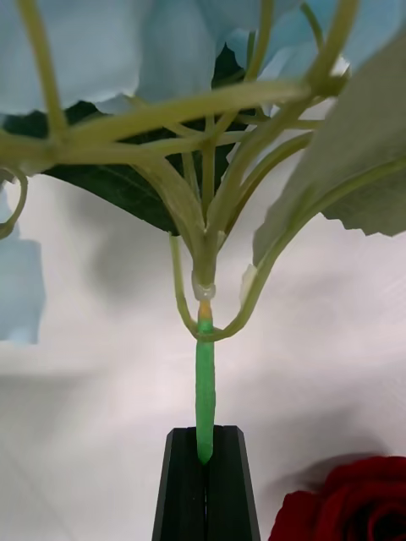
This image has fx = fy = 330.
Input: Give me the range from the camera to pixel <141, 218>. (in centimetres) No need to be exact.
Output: 12
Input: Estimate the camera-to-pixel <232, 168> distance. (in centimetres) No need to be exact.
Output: 11
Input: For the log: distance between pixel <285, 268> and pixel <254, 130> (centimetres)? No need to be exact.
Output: 5
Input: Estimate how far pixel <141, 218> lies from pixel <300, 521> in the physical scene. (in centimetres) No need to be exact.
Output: 14
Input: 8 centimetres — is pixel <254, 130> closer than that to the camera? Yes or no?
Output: No.
